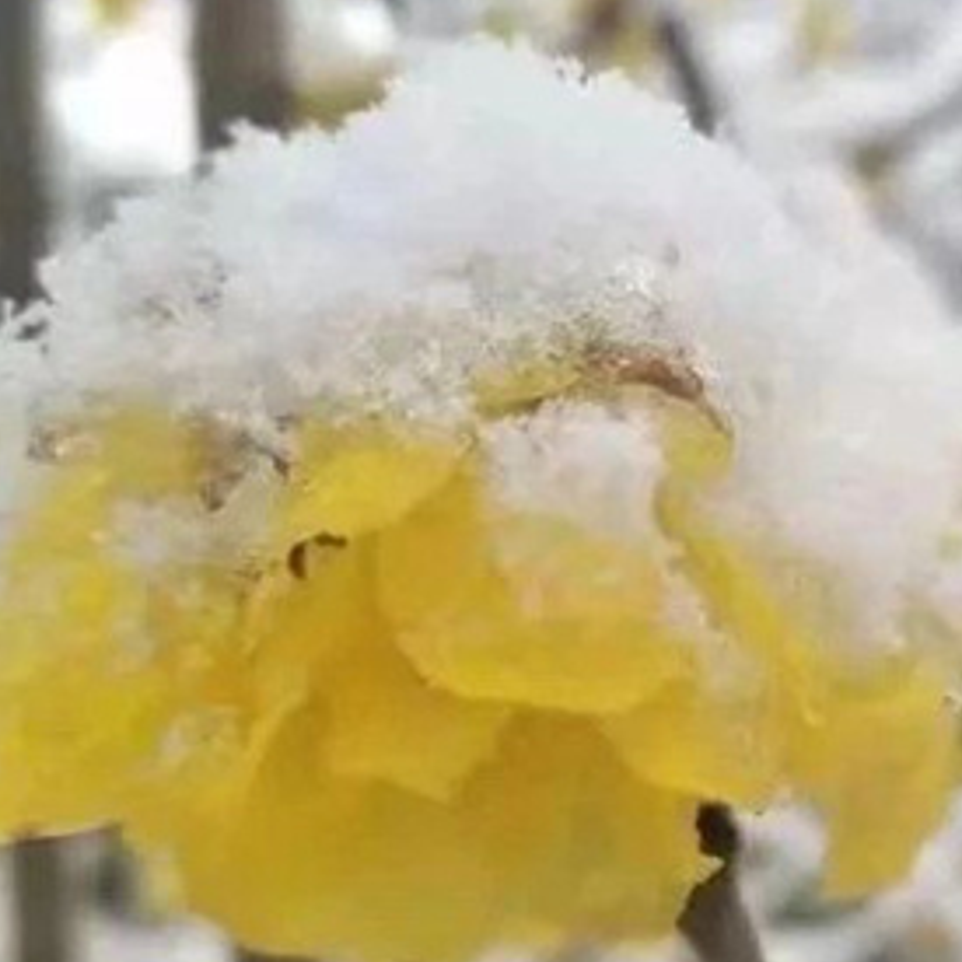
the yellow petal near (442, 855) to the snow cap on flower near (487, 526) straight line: 1.4 centimeters
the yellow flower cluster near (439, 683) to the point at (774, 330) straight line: 1.8 centimeters
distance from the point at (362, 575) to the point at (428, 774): 0.7 centimeters
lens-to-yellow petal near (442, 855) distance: 14.6 centimeters
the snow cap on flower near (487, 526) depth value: 13.9 centimeters
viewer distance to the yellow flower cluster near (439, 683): 14.1 centimeters
